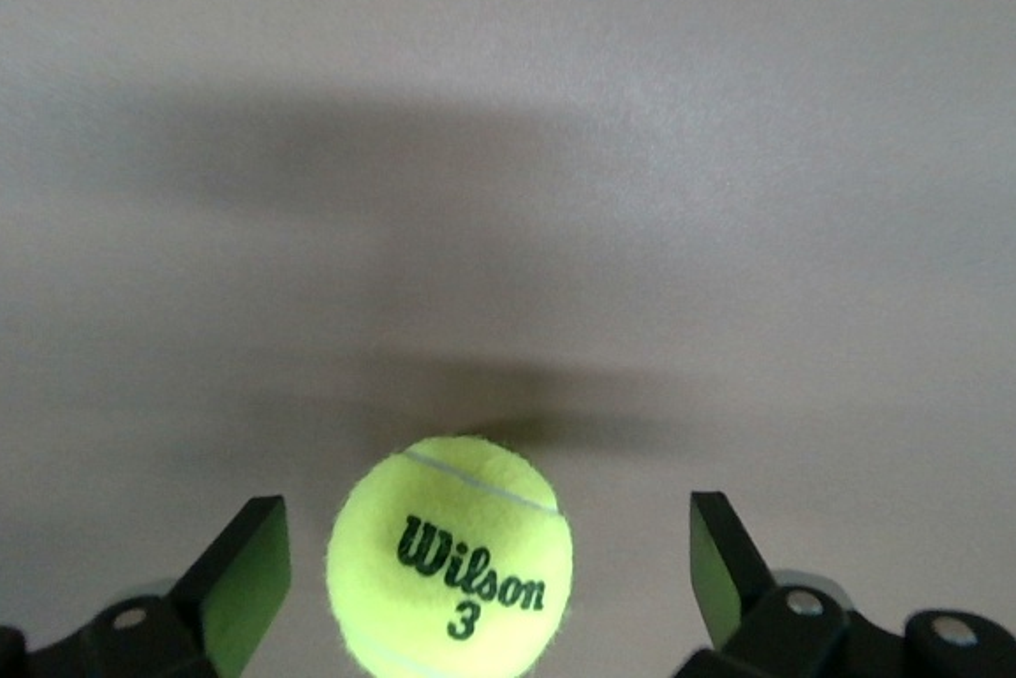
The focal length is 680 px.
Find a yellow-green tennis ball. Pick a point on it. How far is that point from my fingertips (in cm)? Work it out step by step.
Where the fingertips would meet: at (489, 506), depth ≈ 16.4 cm
Yellow-green tennis ball: at (449, 553), depth ≈ 16.4 cm
Ahead = object depth − fingertip depth = 16.4 − 16.4 = 0.0 cm
Right of the fingertips ≈ -1.0 cm
Down from the fingertips ≈ 1.2 cm
Distance = √(ahead² + right² + down²) = √(0.0² + (-1.0)² + 1.2²) = 1.6 cm
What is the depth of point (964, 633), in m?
0.093
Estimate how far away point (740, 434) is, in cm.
22.0
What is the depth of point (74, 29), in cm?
19.1
